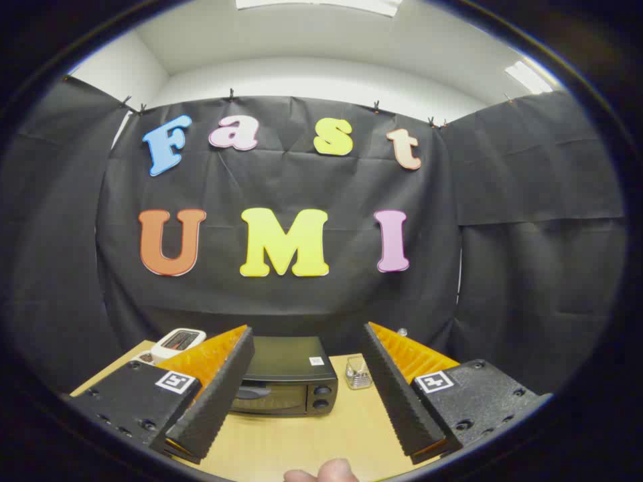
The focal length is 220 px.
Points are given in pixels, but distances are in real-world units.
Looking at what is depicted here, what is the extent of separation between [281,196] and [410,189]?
2.063 feet

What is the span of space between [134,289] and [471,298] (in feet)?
5.058

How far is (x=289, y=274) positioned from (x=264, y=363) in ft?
1.548

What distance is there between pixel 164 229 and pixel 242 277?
1.318 feet

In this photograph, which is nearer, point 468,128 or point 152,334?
point 152,334

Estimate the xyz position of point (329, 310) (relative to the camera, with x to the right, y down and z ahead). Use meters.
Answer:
(0.036, 0.318, 0.833)

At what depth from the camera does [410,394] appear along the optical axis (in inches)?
2.41

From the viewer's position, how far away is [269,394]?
12.33 inches

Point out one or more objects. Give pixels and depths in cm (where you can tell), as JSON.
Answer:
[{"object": "black toaster oven", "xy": [287, 377], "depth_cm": 34.6}, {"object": "wooden table", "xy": [290, 442]}, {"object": "white pop-up toaster", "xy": [179, 341], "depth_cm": 46.4}, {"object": "small clear glass jar", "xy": [358, 373]}]

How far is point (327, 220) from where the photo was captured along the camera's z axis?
915mm

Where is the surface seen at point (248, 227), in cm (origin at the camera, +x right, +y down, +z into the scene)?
(-28.7, -6.1, 82.9)

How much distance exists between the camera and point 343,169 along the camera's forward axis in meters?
0.976

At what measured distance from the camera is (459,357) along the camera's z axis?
83.6 centimetres

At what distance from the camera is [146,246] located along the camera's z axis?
68.8 cm

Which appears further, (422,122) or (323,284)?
(422,122)

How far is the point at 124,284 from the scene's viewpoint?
62.0 cm

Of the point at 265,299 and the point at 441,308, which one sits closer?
the point at 265,299

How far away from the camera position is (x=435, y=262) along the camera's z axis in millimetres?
968
